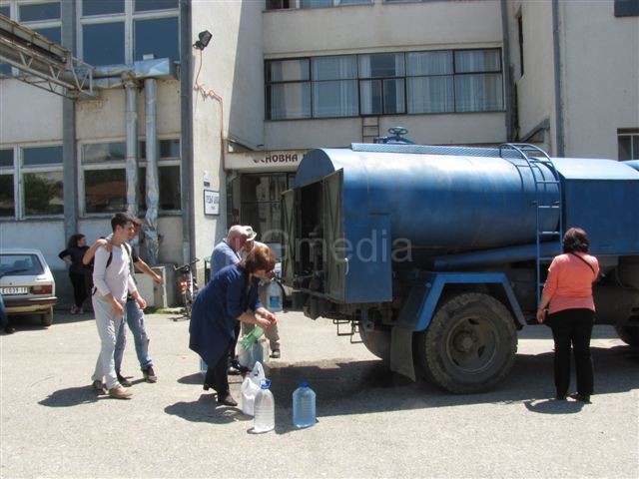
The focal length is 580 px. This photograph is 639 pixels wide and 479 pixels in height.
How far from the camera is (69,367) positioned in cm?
748

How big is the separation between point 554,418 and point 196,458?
3.14 m

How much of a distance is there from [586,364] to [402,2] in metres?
14.6

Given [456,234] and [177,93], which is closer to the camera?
[456,234]

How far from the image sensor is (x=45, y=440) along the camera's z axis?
4824mm

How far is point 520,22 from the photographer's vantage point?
16.6 m

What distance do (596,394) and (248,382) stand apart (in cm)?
358

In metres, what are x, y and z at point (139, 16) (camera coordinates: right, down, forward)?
(-4.27, -5.29, 13.77)

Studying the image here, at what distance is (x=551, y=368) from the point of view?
284 inches

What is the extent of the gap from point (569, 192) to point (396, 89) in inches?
476

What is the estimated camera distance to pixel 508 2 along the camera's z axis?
17.0 m

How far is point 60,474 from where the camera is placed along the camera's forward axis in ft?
13.6

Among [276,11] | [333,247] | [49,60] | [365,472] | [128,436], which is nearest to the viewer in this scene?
[365,472]

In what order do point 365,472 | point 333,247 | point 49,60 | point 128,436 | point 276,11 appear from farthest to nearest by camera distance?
point 276,11, point 49,60, point 333,247, point 128,436, point 365,472

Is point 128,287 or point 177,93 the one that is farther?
point 177,93

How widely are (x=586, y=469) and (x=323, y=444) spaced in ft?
6.32

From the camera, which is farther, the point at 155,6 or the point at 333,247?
the point at 155,6

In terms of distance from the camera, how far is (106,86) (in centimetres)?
1319

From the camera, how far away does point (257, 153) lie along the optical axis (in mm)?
14406

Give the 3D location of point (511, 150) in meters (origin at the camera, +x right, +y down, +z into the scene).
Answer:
(2.35, -1.09, 7.11)

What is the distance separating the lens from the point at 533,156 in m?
6.91

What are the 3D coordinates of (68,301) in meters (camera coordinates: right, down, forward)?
(-5.97, 1.48, 13.81)

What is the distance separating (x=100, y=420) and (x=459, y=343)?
3606 mm
